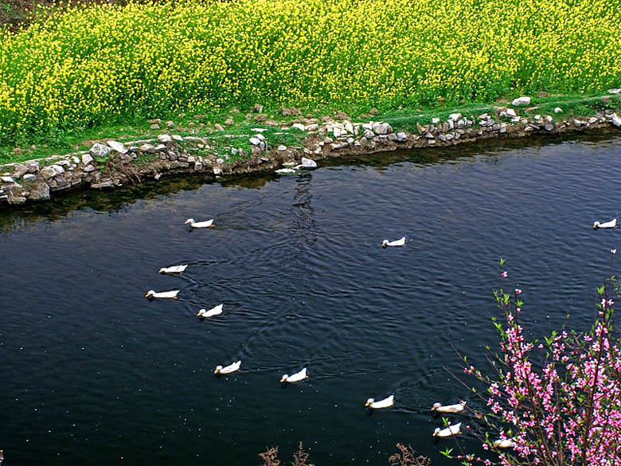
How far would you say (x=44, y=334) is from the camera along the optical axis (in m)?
18.5

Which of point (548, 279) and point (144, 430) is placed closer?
point (144, 430)

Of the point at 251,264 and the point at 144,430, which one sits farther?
the point at 251,264

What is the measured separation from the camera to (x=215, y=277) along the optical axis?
2122 cm

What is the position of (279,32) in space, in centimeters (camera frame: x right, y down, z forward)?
(-137, -875, 3497)

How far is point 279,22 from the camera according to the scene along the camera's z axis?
3553cm

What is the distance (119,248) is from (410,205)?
9327 millimetres

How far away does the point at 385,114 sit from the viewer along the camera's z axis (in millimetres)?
32469

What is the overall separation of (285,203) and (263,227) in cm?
205

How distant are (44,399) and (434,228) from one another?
12583mm

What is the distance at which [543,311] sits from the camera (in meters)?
19.6

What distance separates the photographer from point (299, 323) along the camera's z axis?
1914 cm

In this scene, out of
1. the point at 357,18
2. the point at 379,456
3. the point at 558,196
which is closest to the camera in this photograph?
the point at 379,456

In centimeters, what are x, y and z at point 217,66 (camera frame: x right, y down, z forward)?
(-373, -670, 3228)

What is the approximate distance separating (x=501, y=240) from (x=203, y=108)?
13.5 m

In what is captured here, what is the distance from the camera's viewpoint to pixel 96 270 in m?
21.4

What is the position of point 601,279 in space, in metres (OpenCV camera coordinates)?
(7.70, 1.24, 21.22)

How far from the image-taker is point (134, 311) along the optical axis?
19.7 m

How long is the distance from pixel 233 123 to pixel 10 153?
8302 millimetres

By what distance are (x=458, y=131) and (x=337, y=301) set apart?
47.2ft

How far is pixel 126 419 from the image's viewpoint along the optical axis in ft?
52.2

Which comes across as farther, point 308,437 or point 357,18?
point 357,18

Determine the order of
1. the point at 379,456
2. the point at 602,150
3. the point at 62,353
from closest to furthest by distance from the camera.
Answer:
the point at 379,456 → the point at 62,353 → the point at 602,150
